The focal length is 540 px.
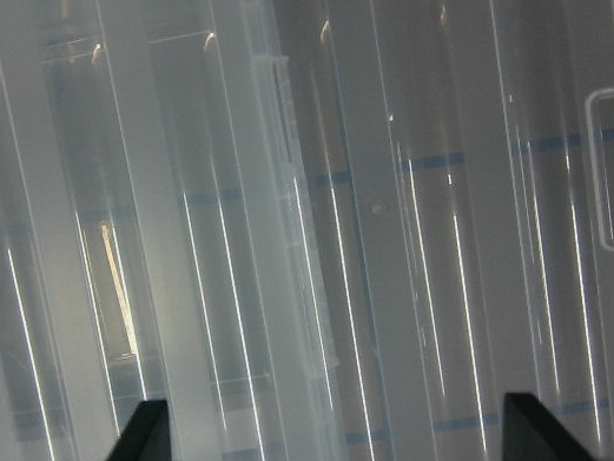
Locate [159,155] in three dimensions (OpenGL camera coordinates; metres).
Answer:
(-0.123, 0.063, -0.452)

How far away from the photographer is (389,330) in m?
0.496

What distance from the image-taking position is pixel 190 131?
45.1 cm

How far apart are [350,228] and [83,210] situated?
0.751ft

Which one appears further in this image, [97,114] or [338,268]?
[338,268]

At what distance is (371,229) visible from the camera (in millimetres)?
483

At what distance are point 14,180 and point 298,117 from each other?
9.58 inches

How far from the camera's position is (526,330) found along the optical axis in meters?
0.495

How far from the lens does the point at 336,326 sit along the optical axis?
1.627ft

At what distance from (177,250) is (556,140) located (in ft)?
1.114

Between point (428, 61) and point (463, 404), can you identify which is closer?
point (428, 61)

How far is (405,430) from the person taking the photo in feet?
1.670

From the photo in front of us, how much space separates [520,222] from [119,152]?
0.350m

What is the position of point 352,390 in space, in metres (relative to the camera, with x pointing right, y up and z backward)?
(0.042, -0.146, -0.504)

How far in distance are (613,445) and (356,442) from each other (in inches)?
9.24

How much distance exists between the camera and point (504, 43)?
0.460 m

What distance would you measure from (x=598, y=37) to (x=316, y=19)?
239mm

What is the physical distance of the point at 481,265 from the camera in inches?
19.19

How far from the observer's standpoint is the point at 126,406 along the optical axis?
475 mm

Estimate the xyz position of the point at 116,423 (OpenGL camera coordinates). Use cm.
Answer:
(-16.7, -16.9, -48.0)
